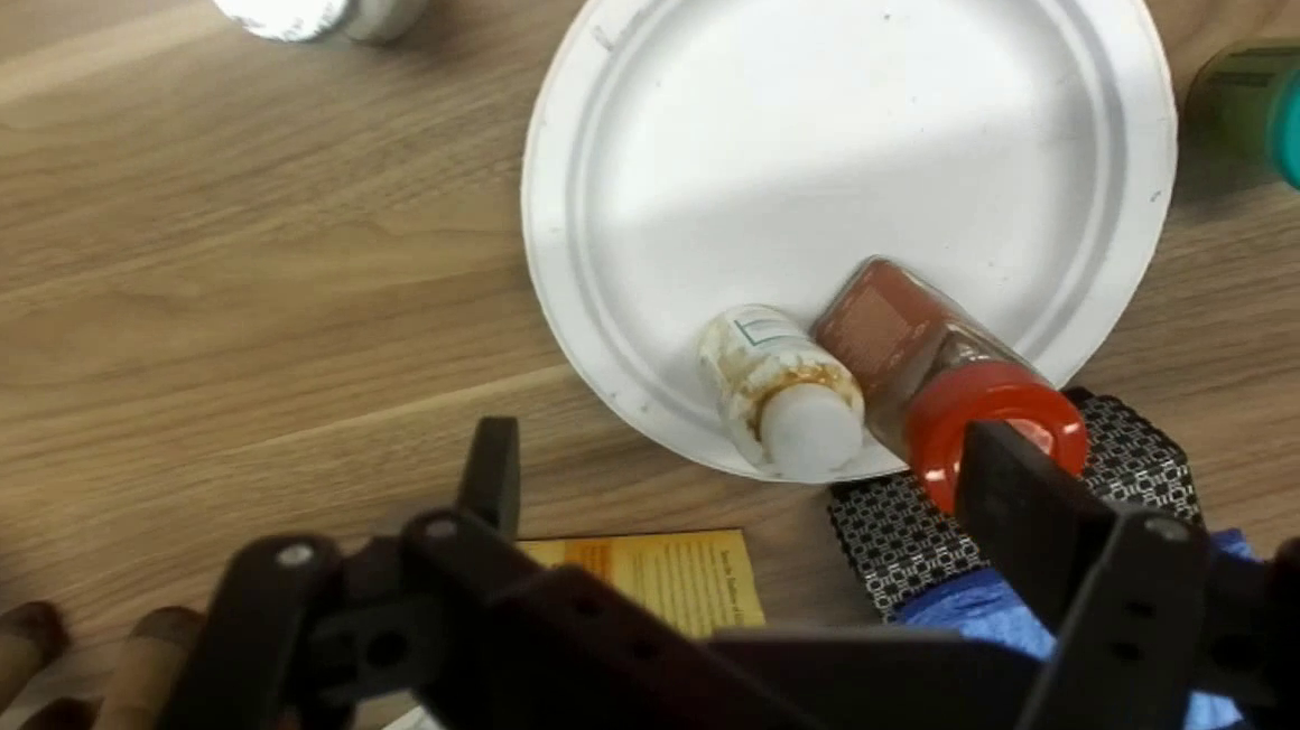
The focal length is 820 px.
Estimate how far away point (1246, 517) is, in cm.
34.6
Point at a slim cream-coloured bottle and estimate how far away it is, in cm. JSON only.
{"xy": [780, 373], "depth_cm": 23.9}
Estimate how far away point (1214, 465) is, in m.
0.338
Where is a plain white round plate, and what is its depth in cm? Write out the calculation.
Position in the image: (819, 104)
Edges: (521, 203), (1169, 203)
Apparent size = 1169 - 521 = 648 px
Physical size ≈ 21.9 cm
Distance from the camera = focal length * physical size / apparent size = 820 * 21.9 / 648 = 27.7 cm
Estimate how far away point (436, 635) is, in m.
0.114
